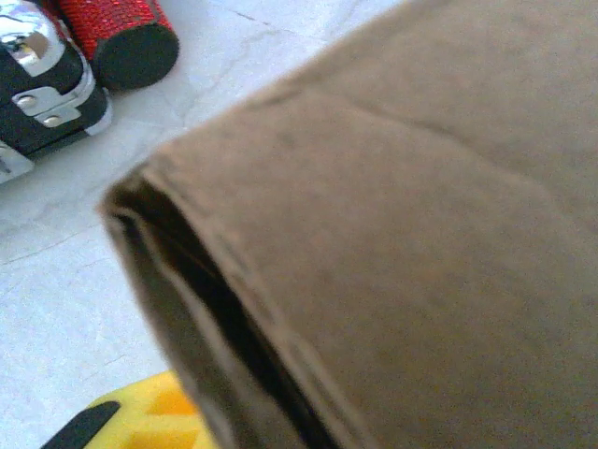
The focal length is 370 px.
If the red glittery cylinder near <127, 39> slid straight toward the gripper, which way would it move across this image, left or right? Right.
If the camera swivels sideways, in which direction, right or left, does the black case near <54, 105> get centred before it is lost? Left.
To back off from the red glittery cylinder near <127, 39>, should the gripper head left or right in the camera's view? Right.
